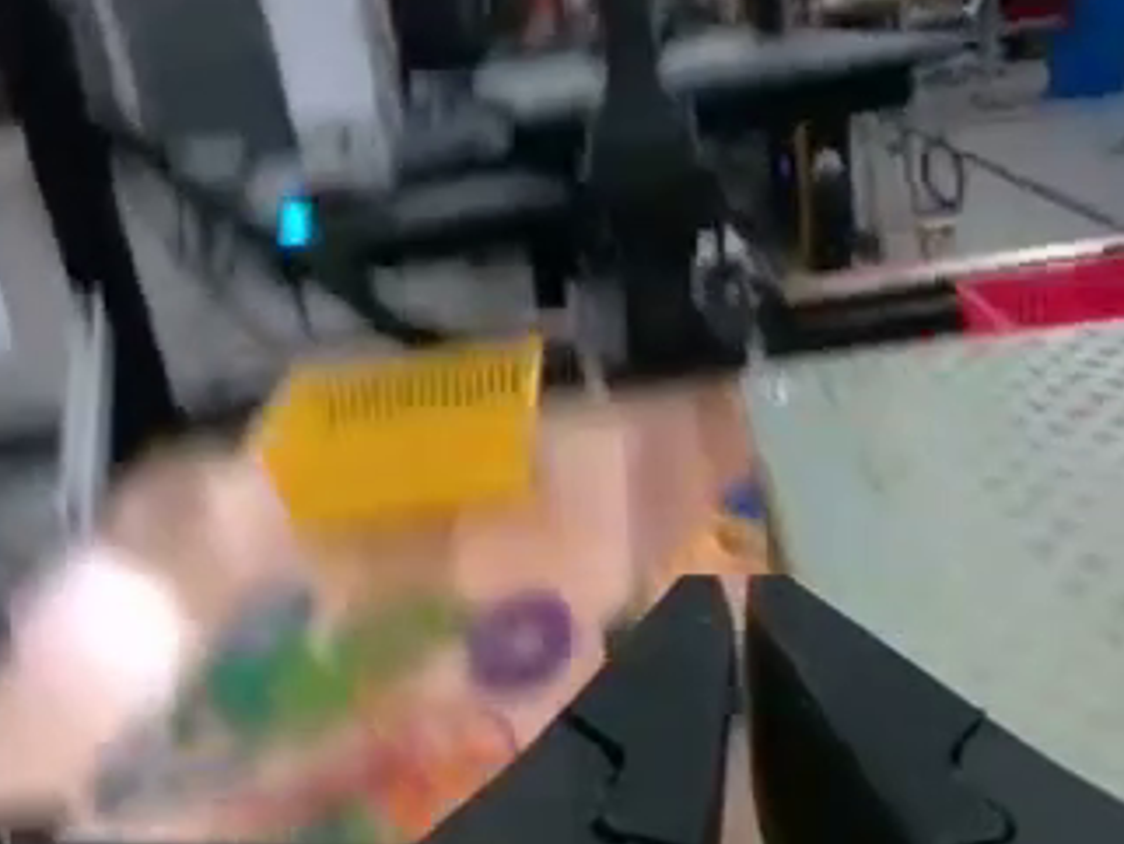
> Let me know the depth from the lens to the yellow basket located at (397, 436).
It's about 23.2 in away.
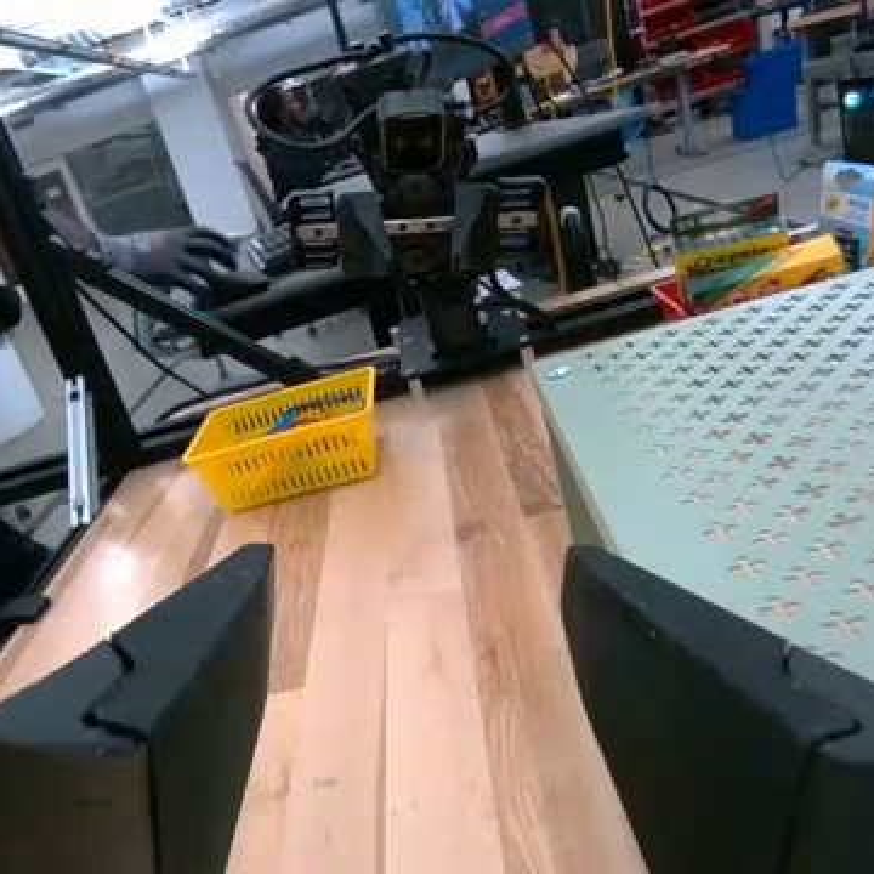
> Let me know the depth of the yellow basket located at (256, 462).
It's about 23.7 in away.
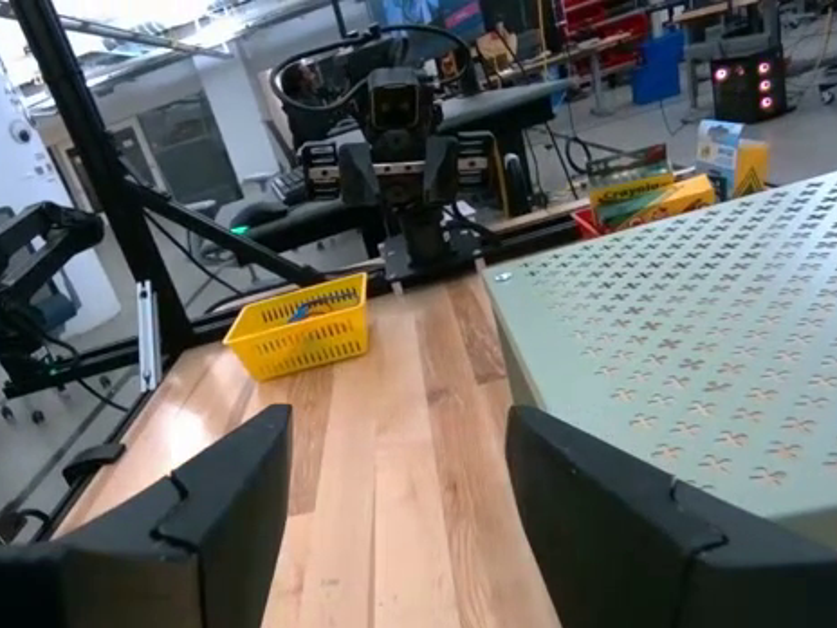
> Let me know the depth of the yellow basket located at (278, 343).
It's about 23.7 in away.
